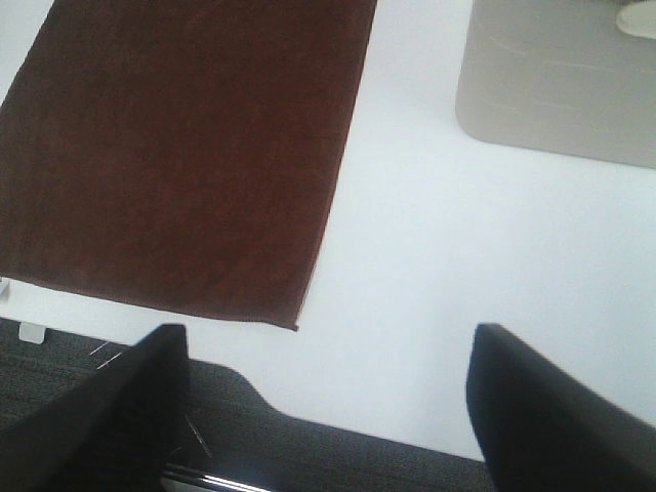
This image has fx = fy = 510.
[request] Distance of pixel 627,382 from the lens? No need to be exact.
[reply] About 386 mm.
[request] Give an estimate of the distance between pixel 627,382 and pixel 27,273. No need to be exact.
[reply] About 482 mm.
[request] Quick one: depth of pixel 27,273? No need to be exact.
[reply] About 430 mm.
